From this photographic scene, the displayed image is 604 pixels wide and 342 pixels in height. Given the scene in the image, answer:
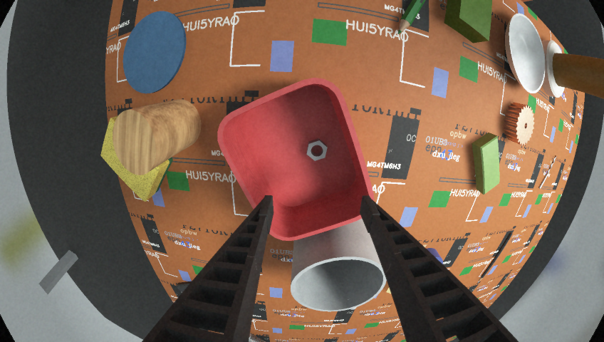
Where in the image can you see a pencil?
(496, 256)

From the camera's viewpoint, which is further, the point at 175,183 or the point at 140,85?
the point at 175,183

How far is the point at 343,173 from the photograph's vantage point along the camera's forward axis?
192mm

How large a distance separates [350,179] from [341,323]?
306mm

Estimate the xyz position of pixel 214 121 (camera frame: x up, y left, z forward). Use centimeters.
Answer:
(4.6, 8.1, 17.8)

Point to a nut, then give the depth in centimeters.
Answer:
[316, 154], 18.1 centimeters

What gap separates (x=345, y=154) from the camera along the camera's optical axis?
185 mm

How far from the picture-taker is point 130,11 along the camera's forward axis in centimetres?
12.5

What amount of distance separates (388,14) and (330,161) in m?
0.15

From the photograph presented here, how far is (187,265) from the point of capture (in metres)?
0.26

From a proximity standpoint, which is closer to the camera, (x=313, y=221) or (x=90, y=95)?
(x=313, y=221)

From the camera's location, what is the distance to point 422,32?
14.0cm

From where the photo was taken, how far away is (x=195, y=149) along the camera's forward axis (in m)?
0.19

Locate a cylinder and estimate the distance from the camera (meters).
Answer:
[154,134], 0.112 meters

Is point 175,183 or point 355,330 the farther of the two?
point 355,330

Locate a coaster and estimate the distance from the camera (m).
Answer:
(154,52), 0.145 m

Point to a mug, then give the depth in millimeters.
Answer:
[337, 276], 210 millimeters

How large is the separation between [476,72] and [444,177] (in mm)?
124

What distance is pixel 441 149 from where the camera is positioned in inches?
7.21

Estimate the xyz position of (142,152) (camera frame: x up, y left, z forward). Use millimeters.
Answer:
(13, 112, 116)

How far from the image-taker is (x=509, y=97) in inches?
6.02

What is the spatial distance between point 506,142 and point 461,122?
9.9cm

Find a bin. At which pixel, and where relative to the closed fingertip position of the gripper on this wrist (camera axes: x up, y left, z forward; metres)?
[285, 164], offset (0.026, 0.024, 0.065)
